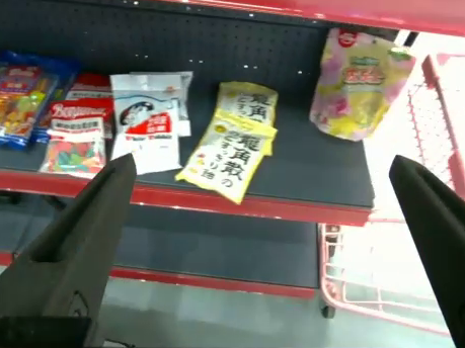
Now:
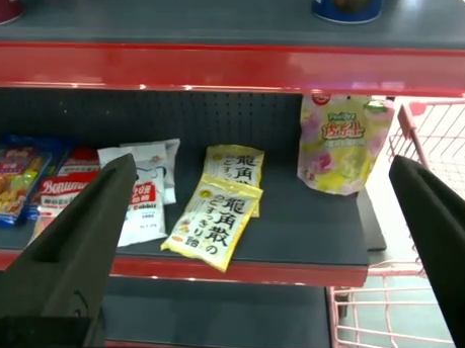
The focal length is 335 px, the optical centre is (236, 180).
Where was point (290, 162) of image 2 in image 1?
[303, 103]
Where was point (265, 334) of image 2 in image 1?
[260, 266]
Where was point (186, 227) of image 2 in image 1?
[202, 159]
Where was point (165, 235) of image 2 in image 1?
[181, 166]
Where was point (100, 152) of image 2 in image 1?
[112, 78]
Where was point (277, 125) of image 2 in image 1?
[295, 65]
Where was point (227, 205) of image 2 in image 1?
[242, 142]
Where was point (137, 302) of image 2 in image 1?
[137, 232]
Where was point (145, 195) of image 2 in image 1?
[161, 126]
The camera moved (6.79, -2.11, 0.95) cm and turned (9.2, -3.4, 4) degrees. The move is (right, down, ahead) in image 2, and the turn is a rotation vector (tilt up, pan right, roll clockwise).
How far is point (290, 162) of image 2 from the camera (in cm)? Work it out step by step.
Same point in image 1: (303, 103)
Lens distortion: small
Without the rotation = (303, 103) rotated by (-9.2, 3.4, -4) degrees = (318, 152)
Parallax in x = 318 − 290 = 28 px
Pixels from centre = 318 − 236 = 82 px
Depth = (focal length × move right − pixels from centre × move ahead) ÷ parallax = (335 × 6.79 − 82 × 0.95) ÷ 28 = (2274.65 − 77.9) ÷ 28 = 2196.75 ÷ 28 = 78.5 cm
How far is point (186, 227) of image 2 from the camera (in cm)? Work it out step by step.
Same point in image 1: (202, 159)
Lens distortion: small
Without the rotation = (202, 159) rotated by (-9.2, 3.4, -4) degrees = (222, 215)
Parallax in x = 222 − 186 = 36 px
Pixels from centre = 222 − 236 = -14 px
Depth = (focal length × move right − pixels from centre × move ahead) ÷ parallax = (335 × 6.79 − (-14) × 0.95) ÷ 36 = (2274.65 − (-13.3)) ÷ 36 = 2287.95 ÷ 36 = 63.6 cm
